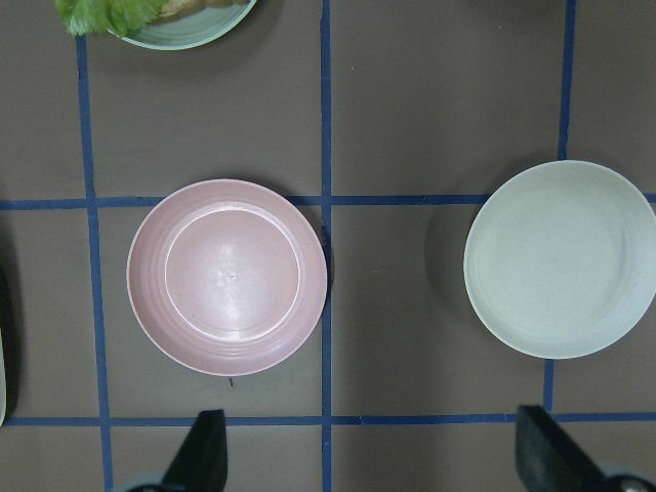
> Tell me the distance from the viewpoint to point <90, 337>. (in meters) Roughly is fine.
0.51 m.
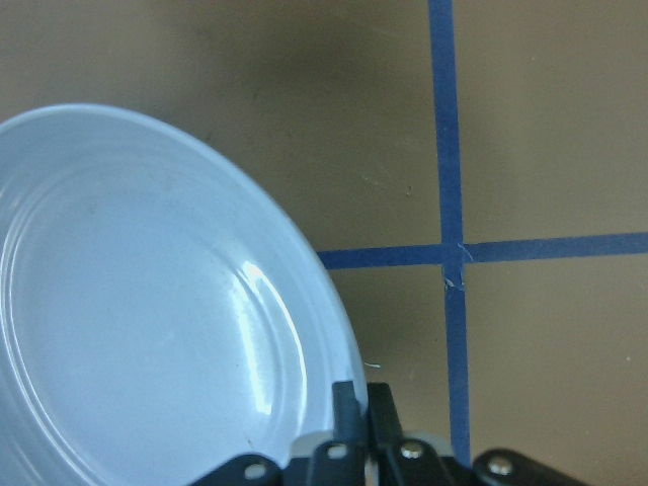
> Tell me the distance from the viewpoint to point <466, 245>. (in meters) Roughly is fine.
0.22 m.
